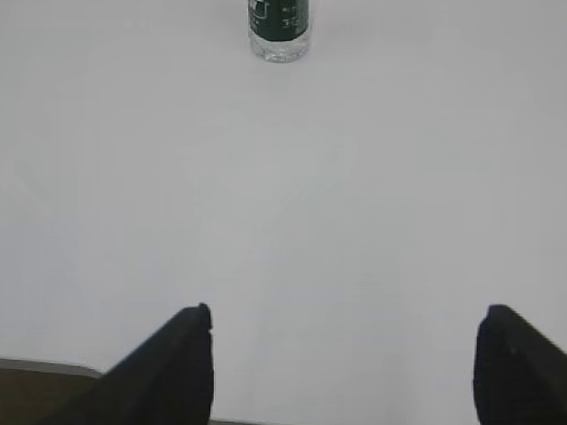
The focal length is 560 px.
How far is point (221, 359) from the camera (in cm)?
35.1
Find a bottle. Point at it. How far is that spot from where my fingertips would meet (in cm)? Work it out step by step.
Where the fingertips would meet: at (341, 325), depth: about 12.1 cm
Bottle: at (279, 31), depth: about 50.6 cm
Forward = object depth - fingertip depth = 50.6 - 12.1 = 38.5 cm
Right of the fingertips: about -6.0 cm
Down from the fingertips: about -18.4 cm
Distance = sqrt(forward^2 + right^2 + down^2) = sqrt(38.5^2 + (-6.0)^2 + (-18.4)^2) = 43.1 cm
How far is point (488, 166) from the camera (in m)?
0.472
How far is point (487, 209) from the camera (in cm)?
44.2
